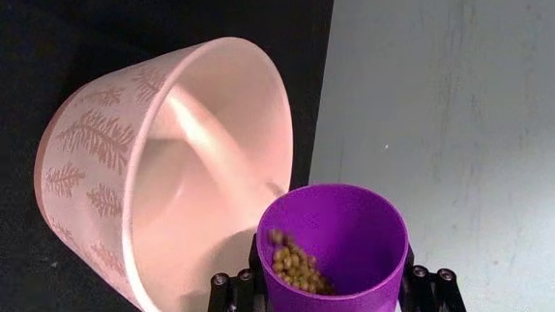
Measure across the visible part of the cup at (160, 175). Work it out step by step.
Actual size ≈ 12.0 cm
Edges: (94, 268), (254, 46)
Size in the image = √((254 − 94)² + (268 − 46)²) = 274 px
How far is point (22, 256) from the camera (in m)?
0.17
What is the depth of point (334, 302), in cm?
12.0
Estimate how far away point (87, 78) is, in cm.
19.5
